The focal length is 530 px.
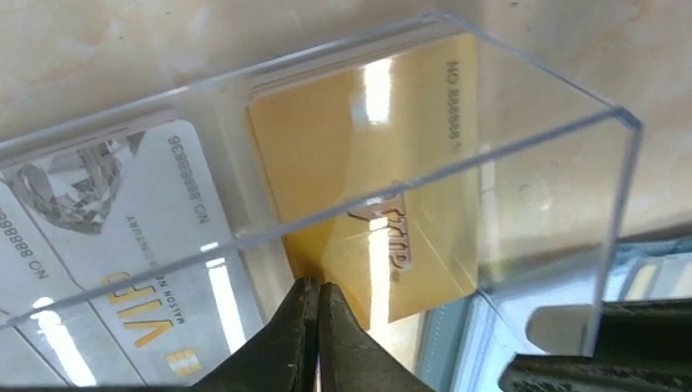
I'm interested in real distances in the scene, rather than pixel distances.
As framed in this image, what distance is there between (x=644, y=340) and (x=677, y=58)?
0.091 m

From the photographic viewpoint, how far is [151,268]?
5.30 inches

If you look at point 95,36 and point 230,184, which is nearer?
point 95,36

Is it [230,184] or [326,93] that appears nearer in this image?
[326,93]

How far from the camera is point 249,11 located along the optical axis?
12.0 cm

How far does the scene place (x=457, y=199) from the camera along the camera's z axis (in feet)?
0.487

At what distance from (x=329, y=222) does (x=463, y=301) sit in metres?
0.076

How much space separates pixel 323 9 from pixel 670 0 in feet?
0.328

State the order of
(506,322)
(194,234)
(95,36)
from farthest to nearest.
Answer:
1. (506,322)
2. (194,234)
3. (95,36)

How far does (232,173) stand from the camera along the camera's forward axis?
139mm

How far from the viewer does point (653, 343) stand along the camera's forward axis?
0.124 meters

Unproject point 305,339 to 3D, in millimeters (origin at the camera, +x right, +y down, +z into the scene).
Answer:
(-8, 27, 98)

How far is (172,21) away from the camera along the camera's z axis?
11.6 centimetres

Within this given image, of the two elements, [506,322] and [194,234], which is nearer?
[194,234]

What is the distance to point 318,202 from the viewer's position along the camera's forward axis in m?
0.134

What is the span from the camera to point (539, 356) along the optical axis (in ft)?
0.430

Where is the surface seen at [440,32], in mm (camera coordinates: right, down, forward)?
(22, -38, 129)

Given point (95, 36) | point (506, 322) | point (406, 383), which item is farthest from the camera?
point (506, 322)

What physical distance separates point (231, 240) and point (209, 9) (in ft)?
0.187

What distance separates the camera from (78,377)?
0.478 feet

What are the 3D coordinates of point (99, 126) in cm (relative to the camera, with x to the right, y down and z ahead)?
(-5.8, -1.6, 12.2)

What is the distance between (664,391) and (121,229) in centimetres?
12.3

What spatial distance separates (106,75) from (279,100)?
0.039m
